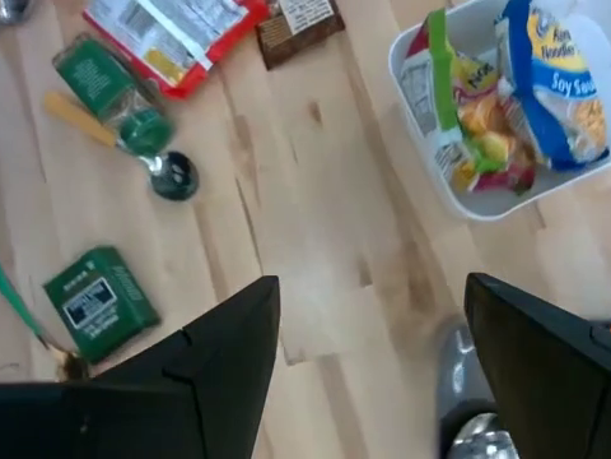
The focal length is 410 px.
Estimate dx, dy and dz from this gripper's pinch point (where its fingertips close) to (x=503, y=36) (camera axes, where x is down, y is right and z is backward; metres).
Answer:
(-0.131, 0.096, -0.124)

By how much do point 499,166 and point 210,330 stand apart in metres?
0.196

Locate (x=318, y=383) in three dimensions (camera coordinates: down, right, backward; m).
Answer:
(0.124, 0.011, -0.336)

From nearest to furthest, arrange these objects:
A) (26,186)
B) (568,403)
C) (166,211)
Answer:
(568,403) < (166,211) < (26,186)

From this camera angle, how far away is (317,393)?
0.335m

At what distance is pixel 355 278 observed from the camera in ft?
1.111

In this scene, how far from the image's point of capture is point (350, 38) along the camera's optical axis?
14.21 inches

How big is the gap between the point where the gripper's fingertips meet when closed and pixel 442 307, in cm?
23.7

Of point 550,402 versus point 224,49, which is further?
point 224,49

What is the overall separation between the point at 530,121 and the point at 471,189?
49mm

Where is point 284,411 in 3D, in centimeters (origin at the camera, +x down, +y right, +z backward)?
(14.7, -1.7, -33.9)

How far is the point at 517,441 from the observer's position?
0.081 m

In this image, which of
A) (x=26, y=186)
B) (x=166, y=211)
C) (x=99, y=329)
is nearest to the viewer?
(x=99, y=329)

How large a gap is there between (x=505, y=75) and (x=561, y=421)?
0.716 ft

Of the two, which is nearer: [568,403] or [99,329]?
[568,403]

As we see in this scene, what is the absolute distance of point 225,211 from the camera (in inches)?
14.45

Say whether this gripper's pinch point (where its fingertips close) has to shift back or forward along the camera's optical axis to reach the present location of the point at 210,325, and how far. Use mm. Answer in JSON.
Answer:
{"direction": "back", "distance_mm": 30}

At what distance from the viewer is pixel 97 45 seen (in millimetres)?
361

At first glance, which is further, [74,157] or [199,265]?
[74,157]

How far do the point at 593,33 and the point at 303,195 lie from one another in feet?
0.893

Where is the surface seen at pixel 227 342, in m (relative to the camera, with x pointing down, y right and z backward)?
(0.019, -0.013, -0.071)

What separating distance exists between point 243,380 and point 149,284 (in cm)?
32.0

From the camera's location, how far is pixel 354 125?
0.352 metres

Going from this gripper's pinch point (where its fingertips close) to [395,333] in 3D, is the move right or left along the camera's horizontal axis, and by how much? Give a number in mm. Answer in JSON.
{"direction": "right", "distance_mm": 52}

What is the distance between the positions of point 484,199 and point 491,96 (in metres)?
0.060

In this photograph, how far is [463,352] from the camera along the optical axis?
0.313m

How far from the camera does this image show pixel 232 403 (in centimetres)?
7.4
